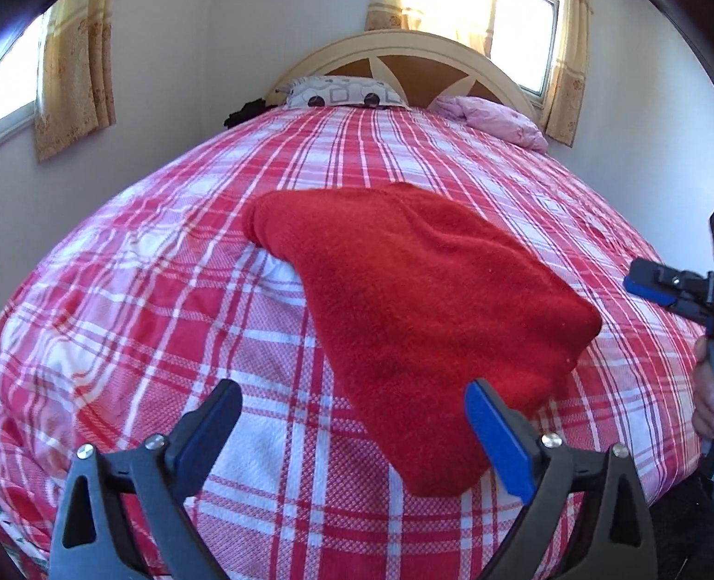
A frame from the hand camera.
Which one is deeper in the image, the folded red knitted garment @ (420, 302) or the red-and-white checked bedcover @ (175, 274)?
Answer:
The red-and-white checked bedcover
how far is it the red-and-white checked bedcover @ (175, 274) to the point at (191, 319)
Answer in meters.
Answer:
0.056 meters
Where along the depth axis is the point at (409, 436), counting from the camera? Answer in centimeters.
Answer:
11.5 centimeters
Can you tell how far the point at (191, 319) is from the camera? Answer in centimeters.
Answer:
18.3 centimeters
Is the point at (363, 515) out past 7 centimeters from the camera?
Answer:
Yes
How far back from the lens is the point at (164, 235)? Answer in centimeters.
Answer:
25.3 centimeters
